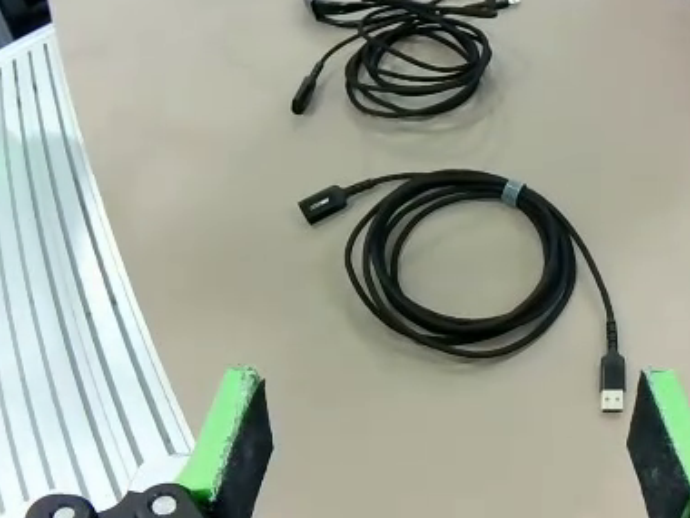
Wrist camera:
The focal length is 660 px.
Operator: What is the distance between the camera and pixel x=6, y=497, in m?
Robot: Around 0.528 m.
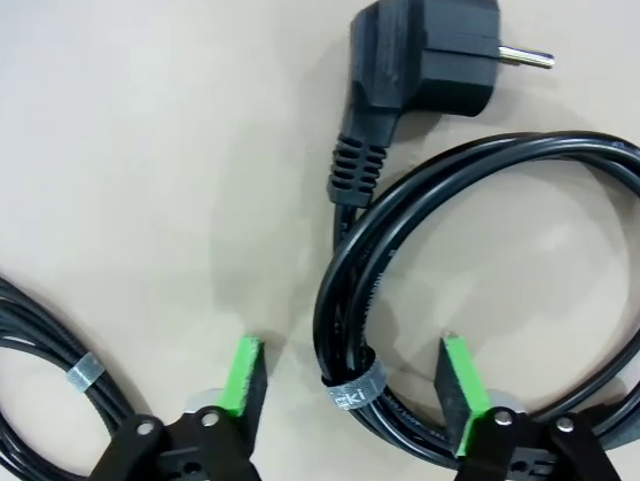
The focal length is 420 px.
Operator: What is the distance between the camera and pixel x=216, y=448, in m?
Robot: Around 0.087 m.
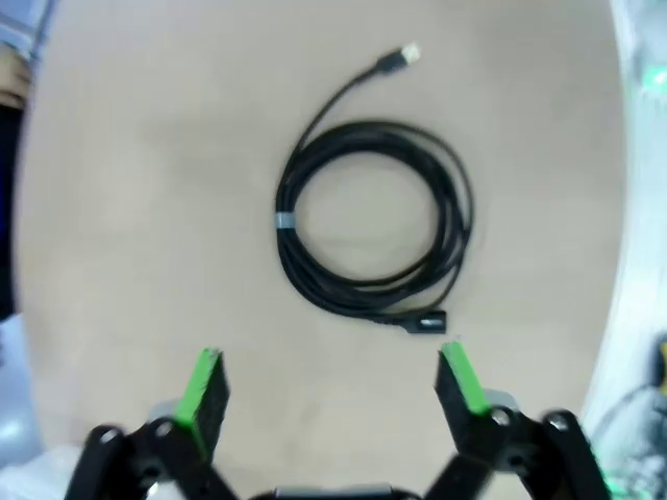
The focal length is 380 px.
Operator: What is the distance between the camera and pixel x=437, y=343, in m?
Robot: Around 0.286 m.
